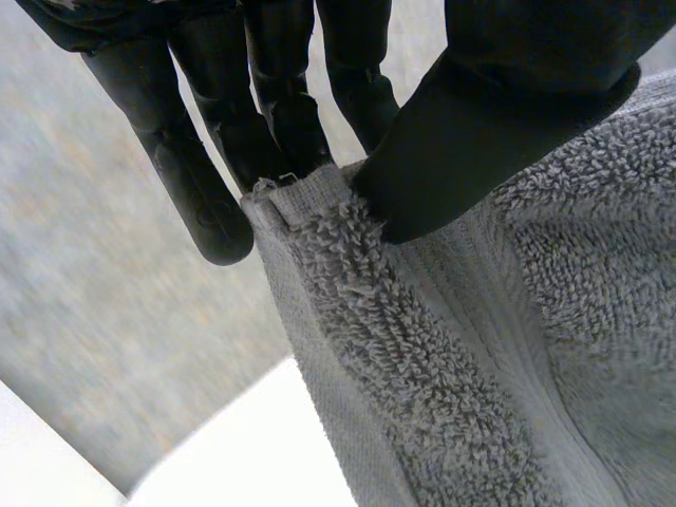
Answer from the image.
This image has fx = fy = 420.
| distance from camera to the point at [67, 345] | 594 mm |
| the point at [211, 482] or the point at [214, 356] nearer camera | the point at [211, 482] |
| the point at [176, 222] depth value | 627 mm |
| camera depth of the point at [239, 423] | 616 mm |
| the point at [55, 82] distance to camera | 557 mm |
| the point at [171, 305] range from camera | 636 mm |
